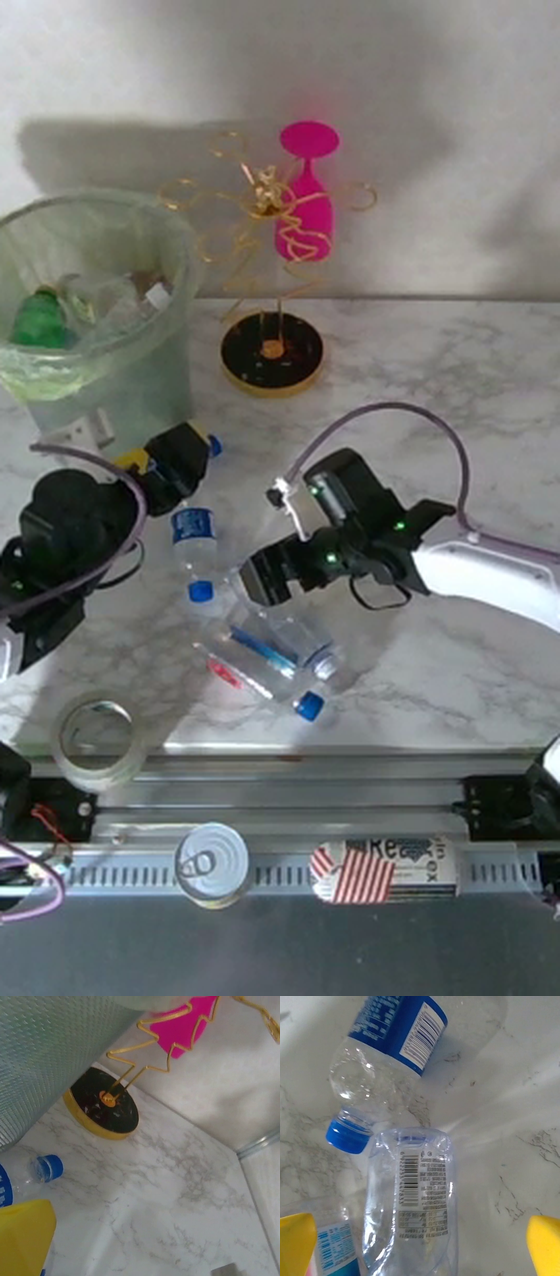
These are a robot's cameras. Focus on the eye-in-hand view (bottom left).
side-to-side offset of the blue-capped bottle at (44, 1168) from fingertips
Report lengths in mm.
Left 146 millimetres.
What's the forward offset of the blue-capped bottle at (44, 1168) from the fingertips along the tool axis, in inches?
Around 5.7 inches.
